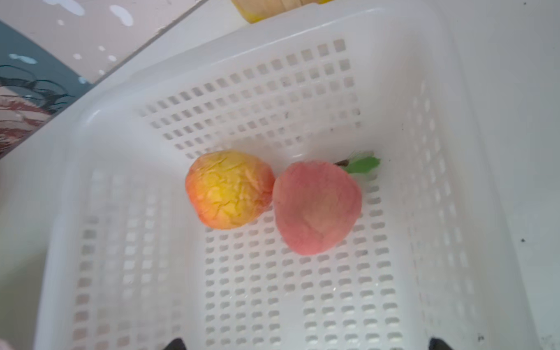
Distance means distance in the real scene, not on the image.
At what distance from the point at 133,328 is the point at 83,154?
0.13 m

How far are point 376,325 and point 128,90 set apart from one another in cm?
24.7

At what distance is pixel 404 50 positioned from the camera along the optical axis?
155 millimetres

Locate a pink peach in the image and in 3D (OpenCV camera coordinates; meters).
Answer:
(315, 207), at (0.025, 0.021, 0.181)

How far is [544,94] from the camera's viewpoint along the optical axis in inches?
7.50

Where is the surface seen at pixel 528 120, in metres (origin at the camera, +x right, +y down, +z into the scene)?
(0.183, -0.037, 0.190)

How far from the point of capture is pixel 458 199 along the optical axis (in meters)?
0.11

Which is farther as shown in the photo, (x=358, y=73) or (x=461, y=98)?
(x=358, y=73)

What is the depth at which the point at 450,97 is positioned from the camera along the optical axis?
11.9 cm

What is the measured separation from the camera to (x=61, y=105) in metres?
0.48

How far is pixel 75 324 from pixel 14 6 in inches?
14.79

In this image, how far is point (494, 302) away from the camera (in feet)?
0.32

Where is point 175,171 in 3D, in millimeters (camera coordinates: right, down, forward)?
(-98, -2, 277)

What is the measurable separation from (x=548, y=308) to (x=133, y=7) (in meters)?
0.53

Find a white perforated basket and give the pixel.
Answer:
(293,14)

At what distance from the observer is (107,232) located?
0.745 ft

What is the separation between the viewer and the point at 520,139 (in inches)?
7.46

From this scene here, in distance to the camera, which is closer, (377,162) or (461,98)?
(461,98)

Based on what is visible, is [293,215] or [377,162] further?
[377,162]
